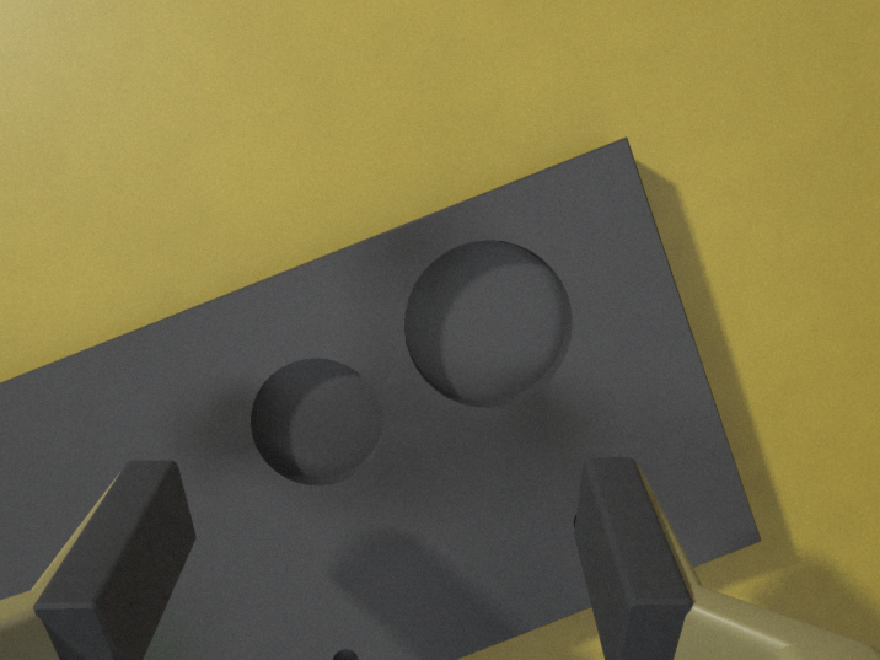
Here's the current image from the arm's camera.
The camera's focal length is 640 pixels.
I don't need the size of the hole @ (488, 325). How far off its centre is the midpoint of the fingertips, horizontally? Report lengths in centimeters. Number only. 3
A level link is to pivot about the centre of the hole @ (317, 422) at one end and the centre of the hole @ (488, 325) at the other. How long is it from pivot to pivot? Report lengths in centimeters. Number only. 4
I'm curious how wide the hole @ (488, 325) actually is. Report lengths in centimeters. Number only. 4
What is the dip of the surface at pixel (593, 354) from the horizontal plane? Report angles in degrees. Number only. 0
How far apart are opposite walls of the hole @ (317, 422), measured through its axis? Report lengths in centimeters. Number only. 3
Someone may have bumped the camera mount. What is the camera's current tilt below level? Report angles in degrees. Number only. 82
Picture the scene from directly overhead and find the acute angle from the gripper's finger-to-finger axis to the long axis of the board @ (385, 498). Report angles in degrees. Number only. 21
